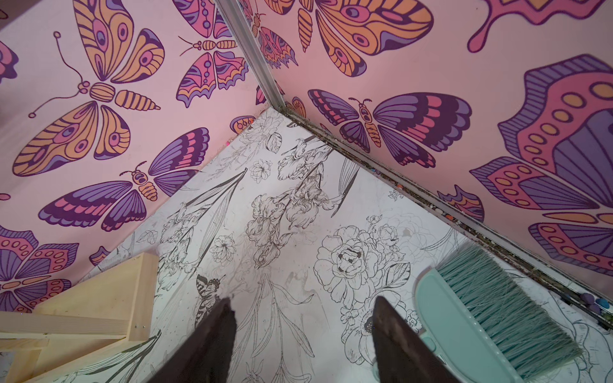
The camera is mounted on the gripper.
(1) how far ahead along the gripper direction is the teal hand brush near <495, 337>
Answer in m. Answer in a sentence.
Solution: The gripper's remaining advance to be level with the teal hand brush near <495, 337> is 0.081 metres.
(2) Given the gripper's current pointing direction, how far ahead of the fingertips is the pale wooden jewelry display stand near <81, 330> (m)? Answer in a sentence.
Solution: The pale wooden jewelry display stand near <81, 330> lies ahead of the gripper tips, along the gripper axis, by 0.132 metres.
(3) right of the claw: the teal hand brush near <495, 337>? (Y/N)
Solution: Y.
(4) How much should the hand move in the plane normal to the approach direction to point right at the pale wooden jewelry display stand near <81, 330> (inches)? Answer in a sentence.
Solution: The in-plane displacement from the gripper axis to the pale wooden jewelry display stand near <81, 330> amounts to 12.9 inches to the left and 9.1 inches down.
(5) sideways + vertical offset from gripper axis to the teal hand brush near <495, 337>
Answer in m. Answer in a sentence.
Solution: In the gripper's own frame, pointing the fingers straight at the teal hand brush near <495, 337> calls for a shift of 0.210 metres to the right and 0.152 metres down.
